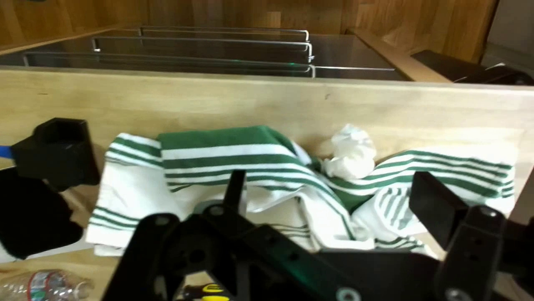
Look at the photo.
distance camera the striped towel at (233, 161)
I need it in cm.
36.6cm, roughly.
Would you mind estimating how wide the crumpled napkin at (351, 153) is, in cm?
Around 5.7cm across.
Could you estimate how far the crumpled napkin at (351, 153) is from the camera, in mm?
Approximately 371mm.
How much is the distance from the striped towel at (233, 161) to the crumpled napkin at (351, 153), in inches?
Close to 5.6in.
